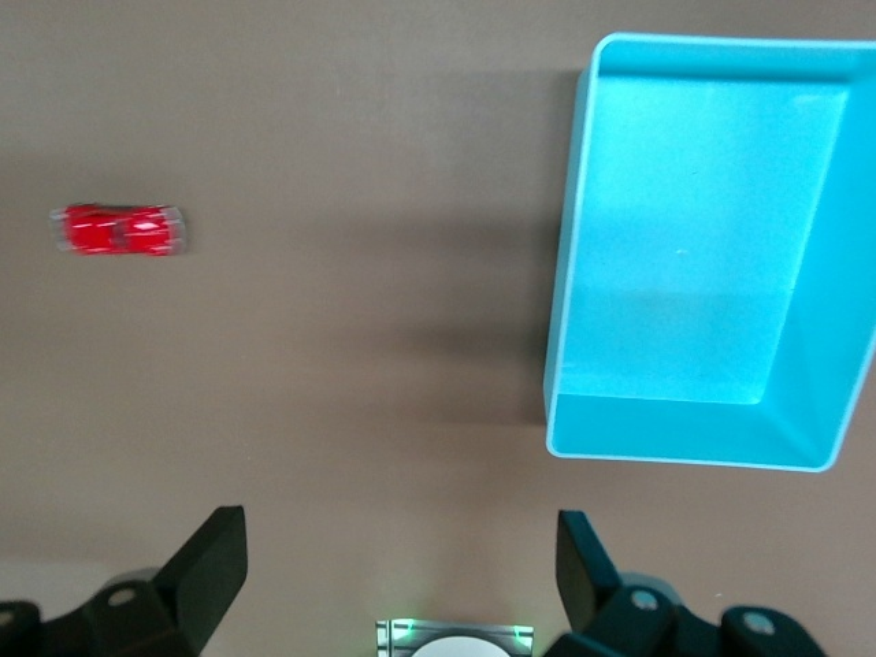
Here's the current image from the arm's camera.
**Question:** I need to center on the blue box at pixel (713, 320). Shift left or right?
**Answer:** Right

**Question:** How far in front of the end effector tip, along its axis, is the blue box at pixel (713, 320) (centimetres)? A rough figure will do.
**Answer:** Roughly 34 centimetres

